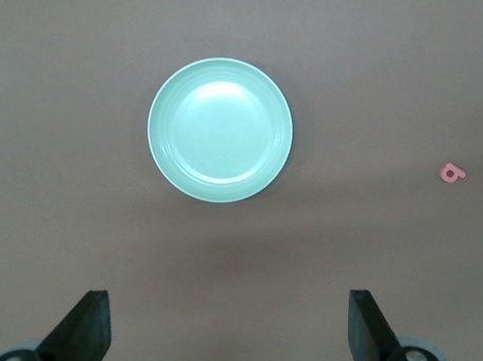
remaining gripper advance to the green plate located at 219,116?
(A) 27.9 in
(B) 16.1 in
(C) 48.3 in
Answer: B
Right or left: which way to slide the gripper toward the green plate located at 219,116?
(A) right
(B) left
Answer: B
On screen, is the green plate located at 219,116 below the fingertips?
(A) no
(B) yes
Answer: A
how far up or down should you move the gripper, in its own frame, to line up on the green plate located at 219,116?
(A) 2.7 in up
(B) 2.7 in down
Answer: A
